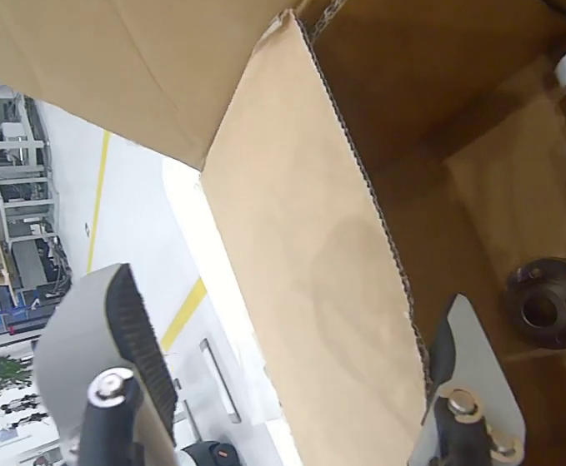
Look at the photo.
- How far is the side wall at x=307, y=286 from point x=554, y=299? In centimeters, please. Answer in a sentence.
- distance from the side wall at x=307, y=286 to point x=554, y=299 is roughly 15.2 cm
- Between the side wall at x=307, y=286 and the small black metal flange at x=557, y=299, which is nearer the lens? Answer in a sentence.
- Between the small black metal flange at x=557, y=299 and the side wall at x=307, y=286, the one that comes first in depth is the side wall.
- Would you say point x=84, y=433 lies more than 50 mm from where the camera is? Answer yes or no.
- Yes.
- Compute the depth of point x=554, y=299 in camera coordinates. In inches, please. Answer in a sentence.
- The depth of point x=554, y=299 is 8.5 in.
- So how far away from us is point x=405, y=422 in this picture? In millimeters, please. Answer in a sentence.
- The camera sees point x=405, y=422 at a depth of 134 mm.
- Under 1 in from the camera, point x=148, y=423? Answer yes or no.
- No.
